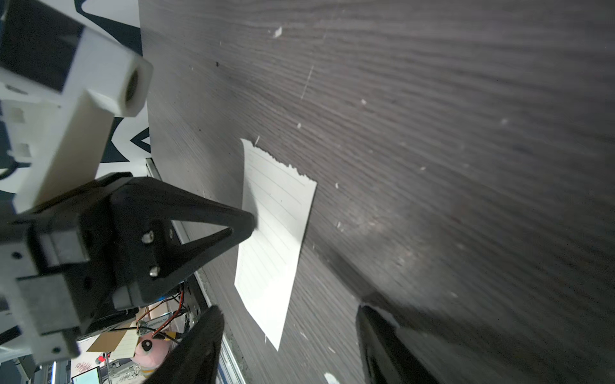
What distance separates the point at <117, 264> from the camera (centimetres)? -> 12.2 cm
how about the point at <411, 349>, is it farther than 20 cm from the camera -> no
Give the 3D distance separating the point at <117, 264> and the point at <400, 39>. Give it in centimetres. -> 16.7 cm
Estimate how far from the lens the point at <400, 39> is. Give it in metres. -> 0.068 m
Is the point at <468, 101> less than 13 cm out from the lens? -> yes
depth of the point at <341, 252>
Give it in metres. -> 0.101 m
